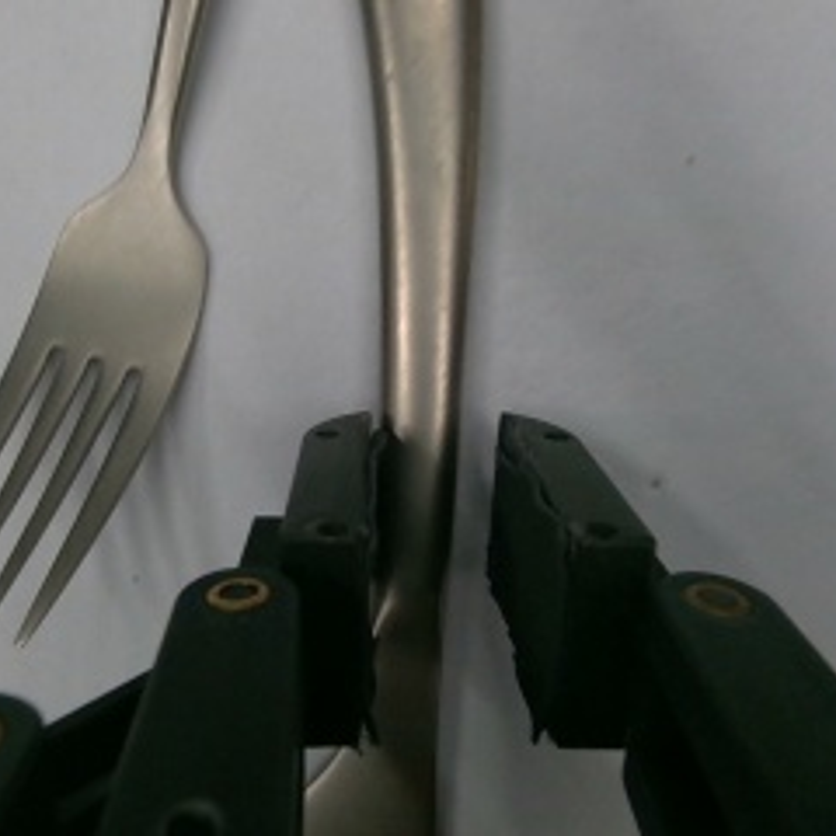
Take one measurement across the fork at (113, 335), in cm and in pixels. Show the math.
Real size ≈ 2.4 cm
Edge pixels: (37, 300), (183, 367)
Apparent size = sqrt((183 - 37)^2 + (367 - 300)^2) = 161 px
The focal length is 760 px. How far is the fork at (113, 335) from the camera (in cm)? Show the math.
Depth = focal length * real size / apparent size = 760 * 2.4 / 161 = 11.3 cm
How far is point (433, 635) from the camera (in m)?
0.093
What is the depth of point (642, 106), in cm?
10.5
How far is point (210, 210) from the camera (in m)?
0.109
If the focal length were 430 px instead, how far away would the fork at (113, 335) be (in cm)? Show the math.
Depth = focal length * real size / apparent size = 430 * 2.4 / 161 = 6.4 cm
